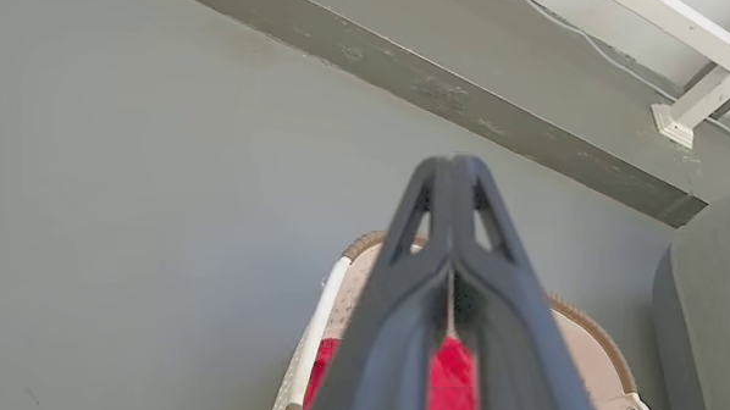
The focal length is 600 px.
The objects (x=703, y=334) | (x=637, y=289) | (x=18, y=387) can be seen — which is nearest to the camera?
(x=18, y=387)

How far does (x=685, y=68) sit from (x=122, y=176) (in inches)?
37.37

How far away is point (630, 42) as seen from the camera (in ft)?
3.334

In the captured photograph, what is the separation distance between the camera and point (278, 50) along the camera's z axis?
2.457 ft

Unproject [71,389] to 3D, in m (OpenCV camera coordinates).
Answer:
(-0.211, 0.132, 0.465)

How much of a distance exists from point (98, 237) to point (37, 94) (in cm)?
16.0

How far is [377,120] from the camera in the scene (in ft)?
2.491

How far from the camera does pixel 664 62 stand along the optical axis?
3.376ft

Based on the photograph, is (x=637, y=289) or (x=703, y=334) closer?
(x=703, y=334)

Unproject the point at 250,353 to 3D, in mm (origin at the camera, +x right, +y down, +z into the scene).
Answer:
(-96, 125, 534)

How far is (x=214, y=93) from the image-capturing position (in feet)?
2.186

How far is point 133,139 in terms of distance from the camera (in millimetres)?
595

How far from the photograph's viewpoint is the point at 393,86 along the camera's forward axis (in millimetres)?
787

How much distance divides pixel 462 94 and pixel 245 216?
341mm

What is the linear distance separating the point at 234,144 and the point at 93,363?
0.830 feet

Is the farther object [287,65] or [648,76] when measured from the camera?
[648,76]

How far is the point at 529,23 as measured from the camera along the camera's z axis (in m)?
0.943

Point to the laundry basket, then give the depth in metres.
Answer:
[601,359], 0.524 metres
